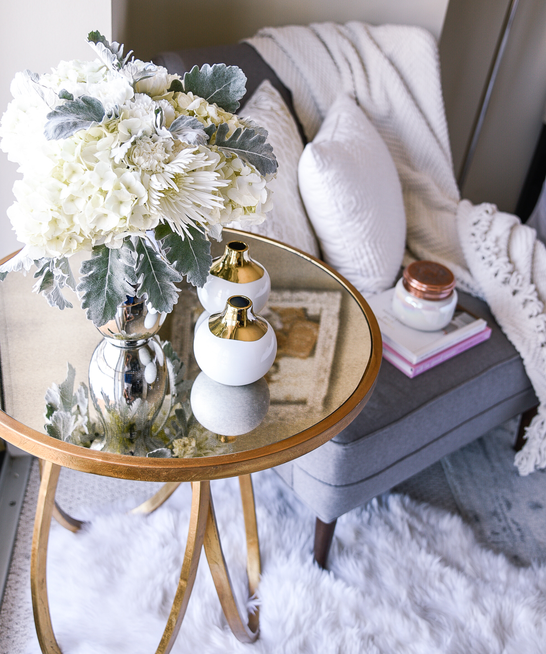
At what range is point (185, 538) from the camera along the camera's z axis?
1141 mm

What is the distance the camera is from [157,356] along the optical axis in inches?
31.3

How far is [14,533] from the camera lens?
45.9 inches

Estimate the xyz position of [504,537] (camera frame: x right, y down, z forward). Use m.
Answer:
(0.52, 0.47, 1.27)

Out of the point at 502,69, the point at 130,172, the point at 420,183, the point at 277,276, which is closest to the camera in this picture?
the point at 130,172

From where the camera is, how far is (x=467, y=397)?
1.16 m

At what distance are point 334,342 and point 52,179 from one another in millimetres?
481

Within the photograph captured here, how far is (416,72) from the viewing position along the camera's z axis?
151 cm

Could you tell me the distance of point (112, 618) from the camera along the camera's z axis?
3.27 ft

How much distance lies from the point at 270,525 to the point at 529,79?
6.32 ft

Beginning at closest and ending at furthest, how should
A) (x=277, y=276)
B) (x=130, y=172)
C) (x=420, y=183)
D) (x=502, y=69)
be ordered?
(x=130, y=172) < (x=277, y=276) < (x=420, y=183) < (x=502, y=69)

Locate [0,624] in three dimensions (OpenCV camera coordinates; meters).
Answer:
(-0.49, 0.53, 1.01)

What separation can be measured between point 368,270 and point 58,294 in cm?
74

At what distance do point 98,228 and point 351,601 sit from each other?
84cm

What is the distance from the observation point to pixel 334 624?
101 centimetres

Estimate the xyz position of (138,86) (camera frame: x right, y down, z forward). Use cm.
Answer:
(-14, -26, 61)

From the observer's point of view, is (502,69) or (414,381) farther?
(502,69)

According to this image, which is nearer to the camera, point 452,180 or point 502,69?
point 452,180

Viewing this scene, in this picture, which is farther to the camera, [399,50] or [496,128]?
[496,128]

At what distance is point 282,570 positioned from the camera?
3.56ft

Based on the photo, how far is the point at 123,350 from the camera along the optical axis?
2.56 feet

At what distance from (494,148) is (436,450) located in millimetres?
1572

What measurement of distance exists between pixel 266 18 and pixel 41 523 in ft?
4.60
